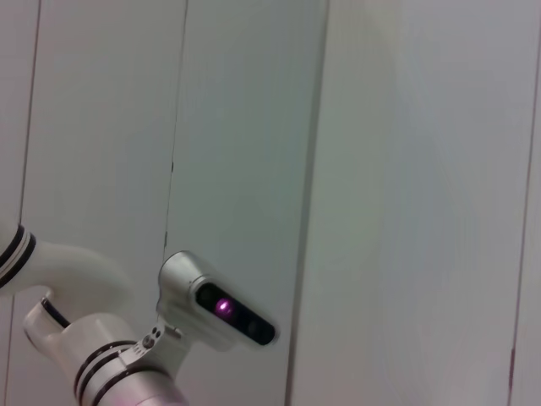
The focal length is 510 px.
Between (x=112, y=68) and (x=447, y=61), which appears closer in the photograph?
(x=447, y=61)

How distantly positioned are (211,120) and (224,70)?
0.460 feet

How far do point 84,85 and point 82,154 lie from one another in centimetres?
18.0

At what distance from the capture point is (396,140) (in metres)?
0.921

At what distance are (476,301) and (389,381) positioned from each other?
0.274 metres

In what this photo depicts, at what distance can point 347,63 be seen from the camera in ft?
3.894

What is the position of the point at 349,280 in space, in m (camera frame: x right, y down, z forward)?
(0.152, 0.157, 1.060)

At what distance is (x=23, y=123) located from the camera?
133.9 cm

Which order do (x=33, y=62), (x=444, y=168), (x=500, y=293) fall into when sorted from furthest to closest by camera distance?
(x=33, y=62) > (x=444, y=168) > (x=500, y=293)

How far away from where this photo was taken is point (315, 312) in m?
1.237

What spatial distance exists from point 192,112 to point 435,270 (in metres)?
0.848

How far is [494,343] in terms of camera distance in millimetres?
631

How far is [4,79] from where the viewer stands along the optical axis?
1326mm

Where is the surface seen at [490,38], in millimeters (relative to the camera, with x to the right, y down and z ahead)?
(289, -224, 696)

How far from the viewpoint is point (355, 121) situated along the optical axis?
1111 millimetres

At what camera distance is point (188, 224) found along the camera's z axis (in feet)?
4.529

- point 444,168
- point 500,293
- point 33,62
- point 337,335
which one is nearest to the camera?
point 500,293

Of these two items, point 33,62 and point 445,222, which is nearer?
point 445,222

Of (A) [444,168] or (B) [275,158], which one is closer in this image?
(A) [444,168]

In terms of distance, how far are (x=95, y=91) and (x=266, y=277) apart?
0.673 meters

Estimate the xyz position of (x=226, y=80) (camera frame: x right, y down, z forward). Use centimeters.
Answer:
(-13.4, -33.7, 139.4)

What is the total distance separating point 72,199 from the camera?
134.6 cm

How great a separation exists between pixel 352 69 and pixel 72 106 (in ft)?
2.399
